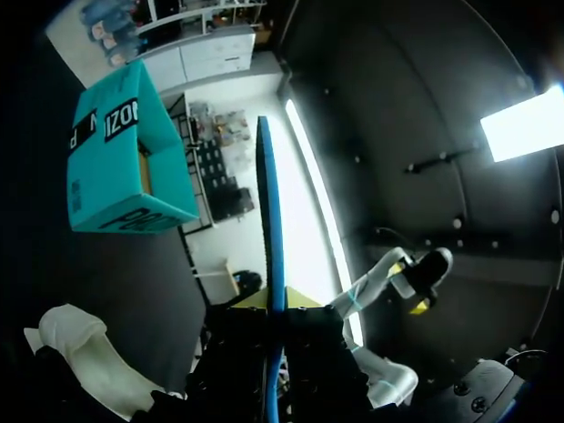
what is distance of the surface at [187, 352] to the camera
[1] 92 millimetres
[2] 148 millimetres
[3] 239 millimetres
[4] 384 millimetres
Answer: 4
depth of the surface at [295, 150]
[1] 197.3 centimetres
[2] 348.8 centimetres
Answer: 2
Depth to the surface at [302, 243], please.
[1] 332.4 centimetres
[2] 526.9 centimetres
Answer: 1
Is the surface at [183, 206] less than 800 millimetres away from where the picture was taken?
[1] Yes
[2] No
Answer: 1
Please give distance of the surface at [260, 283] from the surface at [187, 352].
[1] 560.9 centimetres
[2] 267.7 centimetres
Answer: 2
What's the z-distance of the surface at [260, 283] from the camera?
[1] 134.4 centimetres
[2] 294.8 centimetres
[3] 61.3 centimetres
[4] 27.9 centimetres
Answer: 2
